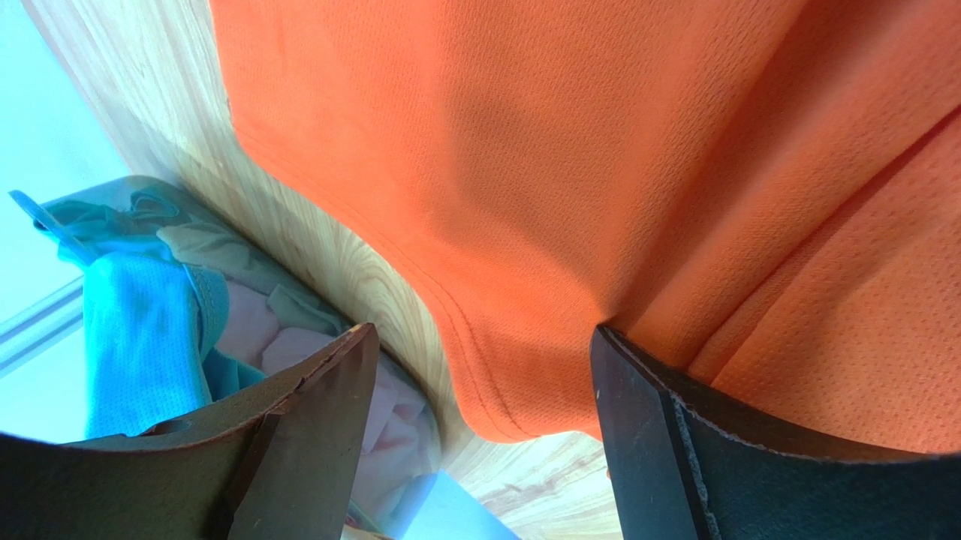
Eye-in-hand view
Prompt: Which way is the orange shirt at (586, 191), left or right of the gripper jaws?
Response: right

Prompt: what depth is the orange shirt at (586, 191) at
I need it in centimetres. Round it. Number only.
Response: 12

